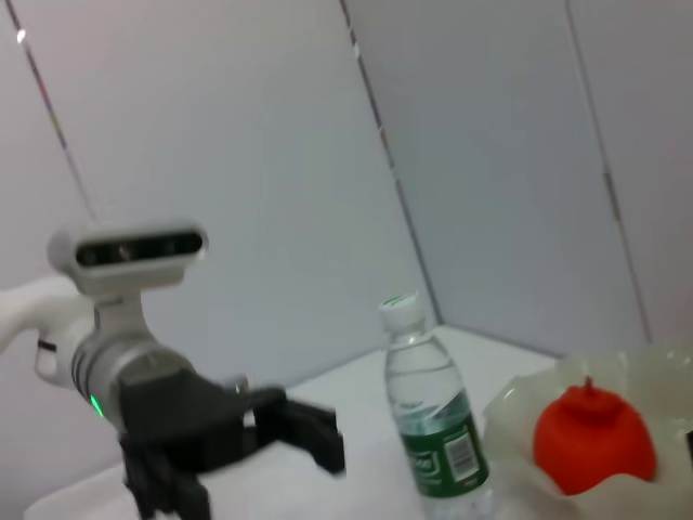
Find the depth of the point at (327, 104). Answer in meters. 0.878
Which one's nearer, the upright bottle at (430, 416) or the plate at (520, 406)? upright bottle
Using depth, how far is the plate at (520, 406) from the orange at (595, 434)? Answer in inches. 3.6
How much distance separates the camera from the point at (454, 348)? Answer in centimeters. 85.1
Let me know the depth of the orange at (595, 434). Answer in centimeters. 46.6
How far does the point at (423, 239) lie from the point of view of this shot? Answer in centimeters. 91.5
